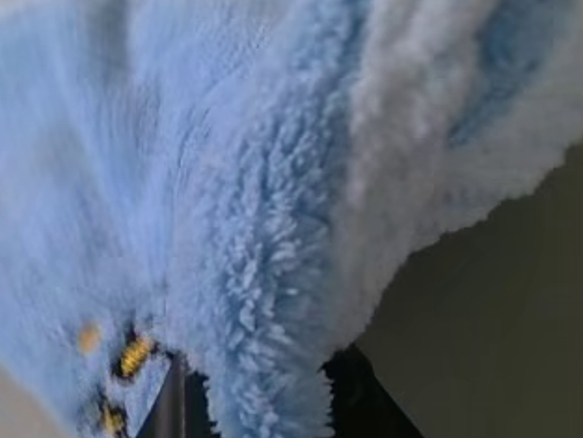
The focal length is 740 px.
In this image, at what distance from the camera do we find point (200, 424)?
0.204 feet

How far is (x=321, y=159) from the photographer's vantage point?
0.064 m

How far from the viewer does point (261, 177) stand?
0.065 meters

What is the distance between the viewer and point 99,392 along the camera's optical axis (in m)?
0.127

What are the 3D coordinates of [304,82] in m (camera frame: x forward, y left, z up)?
(0.066, -0.001, 0.012)

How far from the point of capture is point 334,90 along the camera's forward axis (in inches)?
2.57

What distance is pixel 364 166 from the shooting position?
0.064 meters

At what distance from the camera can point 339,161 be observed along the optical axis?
2.52 inches

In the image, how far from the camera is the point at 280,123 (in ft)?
0.215

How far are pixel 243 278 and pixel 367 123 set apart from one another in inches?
0.66

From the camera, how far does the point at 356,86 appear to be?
0.065m

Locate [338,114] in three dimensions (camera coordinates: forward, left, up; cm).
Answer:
(6.4, -0.4, 0.9)

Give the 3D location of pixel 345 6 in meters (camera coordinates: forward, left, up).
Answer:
(0.069, -0.005, 0.019)
